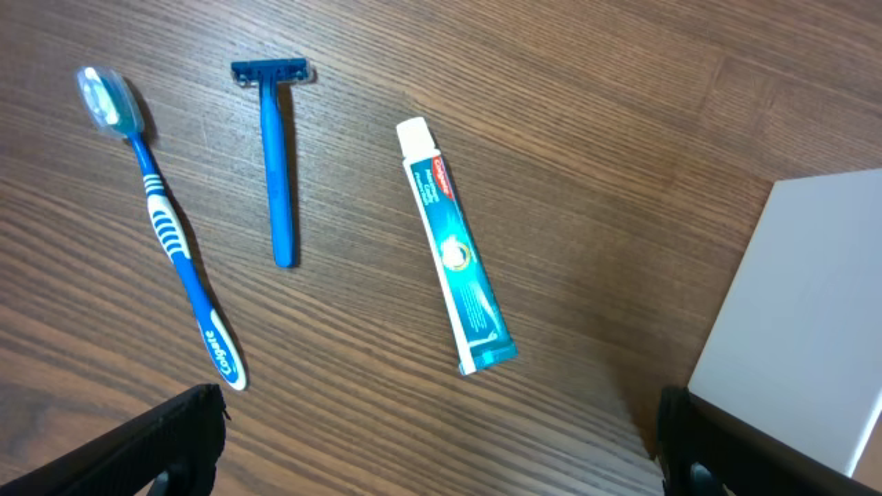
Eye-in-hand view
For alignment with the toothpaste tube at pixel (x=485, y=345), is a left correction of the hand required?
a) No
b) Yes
a
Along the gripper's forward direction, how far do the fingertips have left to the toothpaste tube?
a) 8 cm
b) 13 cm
b
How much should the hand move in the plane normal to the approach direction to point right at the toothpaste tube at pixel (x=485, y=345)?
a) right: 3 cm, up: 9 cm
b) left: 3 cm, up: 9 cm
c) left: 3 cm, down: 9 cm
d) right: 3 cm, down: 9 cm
d
